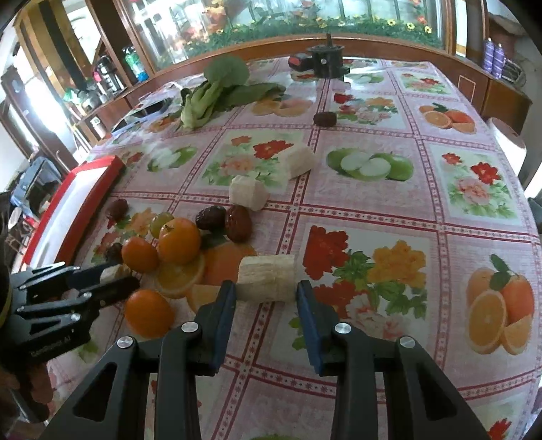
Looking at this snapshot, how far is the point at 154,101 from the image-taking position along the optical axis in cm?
47.9

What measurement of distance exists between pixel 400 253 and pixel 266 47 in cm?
119.1

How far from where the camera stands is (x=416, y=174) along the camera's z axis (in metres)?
0.168

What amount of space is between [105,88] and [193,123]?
1747mm

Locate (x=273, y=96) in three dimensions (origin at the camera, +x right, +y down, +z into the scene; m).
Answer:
(0.006, -0.195, 0.309)

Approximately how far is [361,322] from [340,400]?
79mm

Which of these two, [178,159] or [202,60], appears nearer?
[178,159]

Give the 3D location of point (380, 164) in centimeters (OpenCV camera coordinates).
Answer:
(10.3, -5.3, 18.4)

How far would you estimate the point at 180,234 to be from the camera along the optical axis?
5.91 inches

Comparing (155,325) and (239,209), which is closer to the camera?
(155,325)

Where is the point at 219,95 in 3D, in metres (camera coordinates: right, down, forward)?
(-0.084, -0.208, 0.316)

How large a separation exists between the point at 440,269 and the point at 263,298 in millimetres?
124

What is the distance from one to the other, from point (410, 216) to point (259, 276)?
0.124 meters

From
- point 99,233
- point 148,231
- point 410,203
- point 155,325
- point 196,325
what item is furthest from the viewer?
point 99,233

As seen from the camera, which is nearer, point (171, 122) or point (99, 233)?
point (99, 233)

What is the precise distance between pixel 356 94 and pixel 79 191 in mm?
520

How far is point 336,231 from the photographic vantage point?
0.156 metres

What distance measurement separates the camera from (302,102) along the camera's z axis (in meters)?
0.281

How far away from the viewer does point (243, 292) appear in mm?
120

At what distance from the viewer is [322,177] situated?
189 millimetres

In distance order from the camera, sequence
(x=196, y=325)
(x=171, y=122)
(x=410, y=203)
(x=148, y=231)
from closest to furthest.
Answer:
(x=196, y=325), (x=410, y=203), (x=148, y=231), (x=171, y=122)

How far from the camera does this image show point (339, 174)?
0.615 ft

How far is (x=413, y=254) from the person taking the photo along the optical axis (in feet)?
0.429
